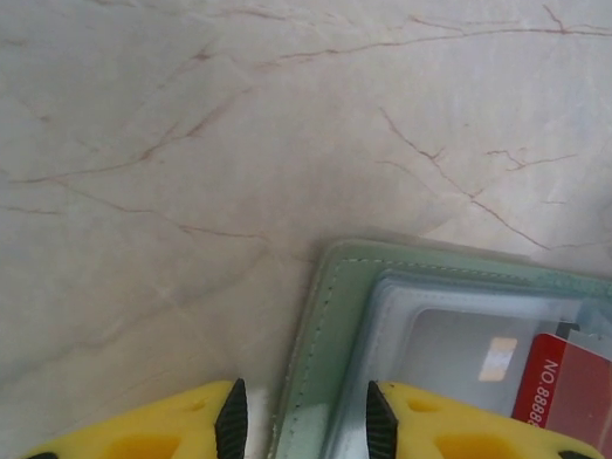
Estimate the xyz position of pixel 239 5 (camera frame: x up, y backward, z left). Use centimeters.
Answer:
(3.6, -7.4, 1.1)

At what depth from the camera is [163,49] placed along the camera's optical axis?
0.07 metres

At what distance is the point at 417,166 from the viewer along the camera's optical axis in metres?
0.09

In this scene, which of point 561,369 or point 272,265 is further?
point 561,369

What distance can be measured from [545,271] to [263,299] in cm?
7.3

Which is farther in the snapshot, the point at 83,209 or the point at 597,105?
the point at 597,105

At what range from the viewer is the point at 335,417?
10.3 cm

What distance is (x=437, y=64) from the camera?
0.09 meters

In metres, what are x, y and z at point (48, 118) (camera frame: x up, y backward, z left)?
(0.017, -0.069, 0.039)

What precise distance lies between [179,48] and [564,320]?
11.5 centimetres

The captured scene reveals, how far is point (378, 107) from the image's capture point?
0.09 metres

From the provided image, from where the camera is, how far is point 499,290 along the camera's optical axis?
4.33 inches

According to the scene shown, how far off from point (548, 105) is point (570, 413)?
0.249 ft

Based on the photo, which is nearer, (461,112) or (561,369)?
(461,112)

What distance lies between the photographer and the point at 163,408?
0.247ft

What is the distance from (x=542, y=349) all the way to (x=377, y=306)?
0.176 ft

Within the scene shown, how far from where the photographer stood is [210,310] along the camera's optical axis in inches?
3.43
